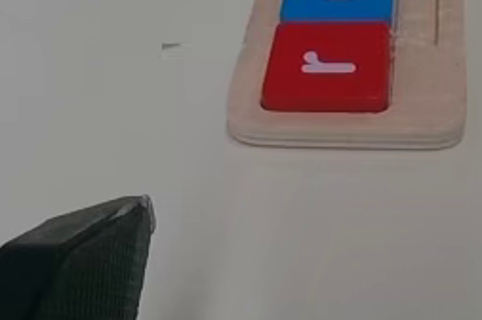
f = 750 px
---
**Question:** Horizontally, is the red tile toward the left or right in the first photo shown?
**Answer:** Right

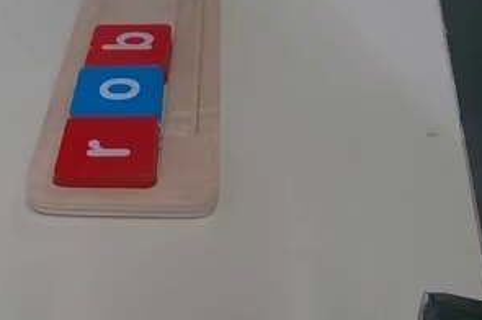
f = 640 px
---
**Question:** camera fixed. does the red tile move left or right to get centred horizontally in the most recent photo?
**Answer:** Right

